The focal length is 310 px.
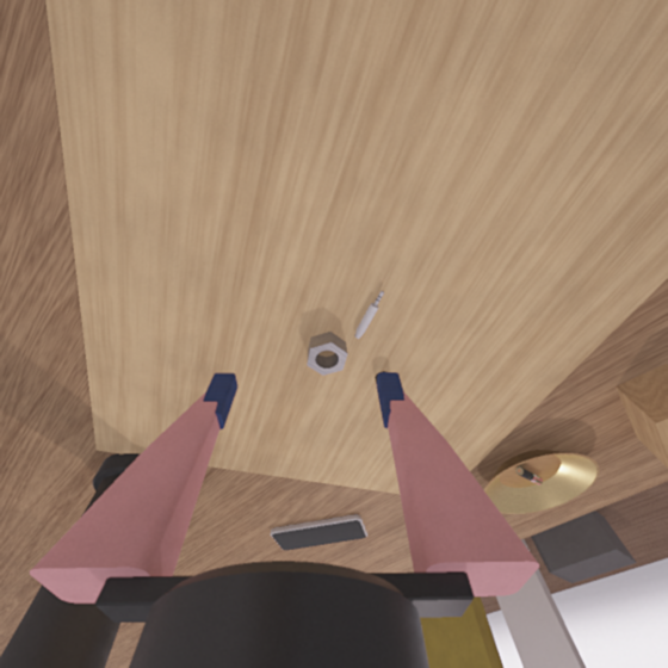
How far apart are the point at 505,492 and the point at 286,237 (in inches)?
17.68

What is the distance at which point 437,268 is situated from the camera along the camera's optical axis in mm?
245

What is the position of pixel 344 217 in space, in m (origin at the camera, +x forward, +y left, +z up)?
(0.219, -0.007, 0.081)

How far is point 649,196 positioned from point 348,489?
42.3 cm

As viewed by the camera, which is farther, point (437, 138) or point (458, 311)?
point (458, 311)

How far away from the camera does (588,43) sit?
172mm

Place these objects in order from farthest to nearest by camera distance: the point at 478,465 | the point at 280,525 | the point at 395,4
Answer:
the point at 280,525 > the point at 478,465 > the point at 395,4

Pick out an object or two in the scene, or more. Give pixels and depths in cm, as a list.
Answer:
- plug (369, 316): 25.9 cm
- phone (320, 532): 48.0 cm
- plate (554, 475): 42.6 cm
- nut (331, 360): 28.4 cm
- battery (529, 475): 40.5 cm

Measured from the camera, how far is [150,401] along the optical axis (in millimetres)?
312

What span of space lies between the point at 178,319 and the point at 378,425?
0.230 metres

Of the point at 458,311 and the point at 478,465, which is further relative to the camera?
the point at 478,465

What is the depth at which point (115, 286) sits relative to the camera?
0.789ft

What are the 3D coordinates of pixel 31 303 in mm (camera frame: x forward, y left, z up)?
(247, 238, 24)

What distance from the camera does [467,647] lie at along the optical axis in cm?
104.5

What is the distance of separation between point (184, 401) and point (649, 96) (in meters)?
0.417

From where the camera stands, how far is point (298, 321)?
0.267 m

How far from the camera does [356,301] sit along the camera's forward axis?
25.8 centimetres

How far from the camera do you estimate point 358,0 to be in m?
0.159
